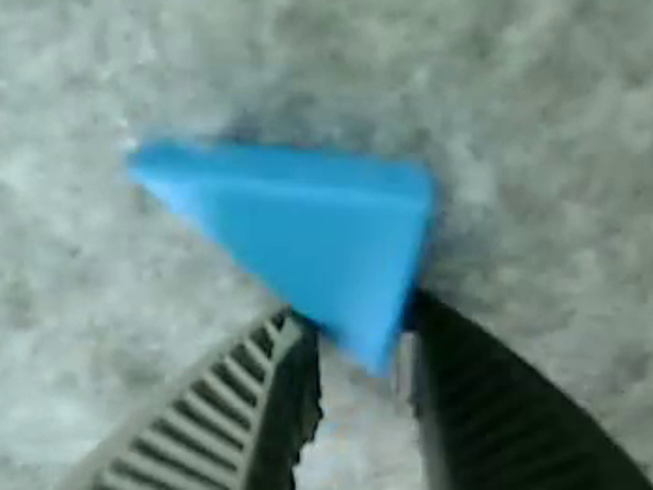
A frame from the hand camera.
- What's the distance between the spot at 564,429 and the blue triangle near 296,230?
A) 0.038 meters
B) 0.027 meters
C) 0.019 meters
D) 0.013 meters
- A
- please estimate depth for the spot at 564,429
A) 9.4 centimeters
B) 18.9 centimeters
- A
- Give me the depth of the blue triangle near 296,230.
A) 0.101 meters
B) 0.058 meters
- A
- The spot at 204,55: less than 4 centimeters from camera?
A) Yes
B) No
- B
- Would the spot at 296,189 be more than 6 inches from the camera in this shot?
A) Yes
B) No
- B
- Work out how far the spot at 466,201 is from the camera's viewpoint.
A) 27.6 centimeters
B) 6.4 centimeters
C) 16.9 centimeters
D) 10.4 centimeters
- D
